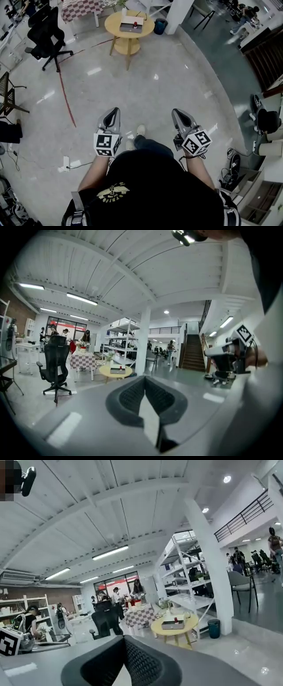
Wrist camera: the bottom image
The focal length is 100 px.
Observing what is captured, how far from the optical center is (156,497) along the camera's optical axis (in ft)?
6.31

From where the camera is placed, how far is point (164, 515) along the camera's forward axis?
2.61 m

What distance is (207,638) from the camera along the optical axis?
1.52m

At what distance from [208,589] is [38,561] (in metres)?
4.90

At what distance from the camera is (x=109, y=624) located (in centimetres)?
157.8

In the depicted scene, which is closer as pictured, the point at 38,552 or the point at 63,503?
the point at 63,503

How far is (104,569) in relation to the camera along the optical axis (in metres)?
4.32

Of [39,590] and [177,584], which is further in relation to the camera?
[39,590]

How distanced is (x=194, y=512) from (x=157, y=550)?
2.96 m

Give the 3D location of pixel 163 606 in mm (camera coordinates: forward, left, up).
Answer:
(1413, -328, -484)

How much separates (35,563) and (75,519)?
2252mm

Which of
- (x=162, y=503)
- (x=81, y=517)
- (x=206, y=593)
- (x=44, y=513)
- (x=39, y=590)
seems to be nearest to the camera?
(x=44, y=513)

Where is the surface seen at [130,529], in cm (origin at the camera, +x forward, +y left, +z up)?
(281.3, 29.8, 126.7)

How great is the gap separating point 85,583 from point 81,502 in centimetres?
368.7

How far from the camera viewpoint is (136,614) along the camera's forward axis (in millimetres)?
2151

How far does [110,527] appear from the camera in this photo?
2.43 meters

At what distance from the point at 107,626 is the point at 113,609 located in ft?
1.11

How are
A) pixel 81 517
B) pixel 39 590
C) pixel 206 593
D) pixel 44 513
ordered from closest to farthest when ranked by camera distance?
pixel 44 513
pixel 81 517
pixel 206 593
pixel 39 590

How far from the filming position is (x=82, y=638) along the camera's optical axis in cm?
250.7

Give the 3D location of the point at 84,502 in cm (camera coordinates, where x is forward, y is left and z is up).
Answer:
(134.7, 89.6, 121.9)

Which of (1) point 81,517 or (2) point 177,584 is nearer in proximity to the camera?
(1) point 81,517

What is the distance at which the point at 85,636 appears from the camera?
255.1 centimetres

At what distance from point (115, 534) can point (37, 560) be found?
266.4 centimetres
